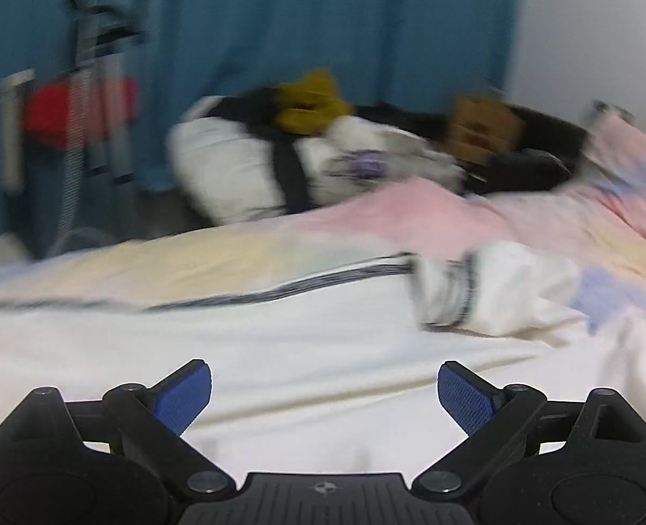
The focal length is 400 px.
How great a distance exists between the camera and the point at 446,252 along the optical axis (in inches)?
24.40

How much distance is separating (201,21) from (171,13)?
0.416 ft

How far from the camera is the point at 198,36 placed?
1.300 metres

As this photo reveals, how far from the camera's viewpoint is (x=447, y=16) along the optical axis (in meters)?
1.629

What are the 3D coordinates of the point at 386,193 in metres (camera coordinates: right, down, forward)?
(0.122, -0.133, 0.757)

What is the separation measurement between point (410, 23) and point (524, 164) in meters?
0.906

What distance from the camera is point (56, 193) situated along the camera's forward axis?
1.293m

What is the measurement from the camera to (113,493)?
0.051 metres

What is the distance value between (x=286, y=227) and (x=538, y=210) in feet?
1.949

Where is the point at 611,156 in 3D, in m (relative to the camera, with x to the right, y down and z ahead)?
(0.928, -0.350, 1.008)

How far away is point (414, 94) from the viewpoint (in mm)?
1786

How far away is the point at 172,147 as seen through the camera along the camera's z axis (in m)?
1.248

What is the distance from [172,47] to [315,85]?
578 mm

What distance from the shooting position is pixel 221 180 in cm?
108.8

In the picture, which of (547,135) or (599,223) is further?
(547,135)

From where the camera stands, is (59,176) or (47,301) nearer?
(47,301)

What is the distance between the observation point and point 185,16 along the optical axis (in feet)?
4.059

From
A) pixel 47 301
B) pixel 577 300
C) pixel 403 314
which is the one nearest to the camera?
pixel 47 301

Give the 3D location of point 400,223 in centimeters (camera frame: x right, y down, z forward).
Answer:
(13.1, -6.6, 66.6)

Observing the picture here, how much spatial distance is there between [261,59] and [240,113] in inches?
12.82

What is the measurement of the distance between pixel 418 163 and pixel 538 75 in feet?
3.649

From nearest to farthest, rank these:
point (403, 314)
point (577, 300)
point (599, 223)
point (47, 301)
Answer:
point (47, 301), point (403, 314), point (577, 300), point (599, 223)
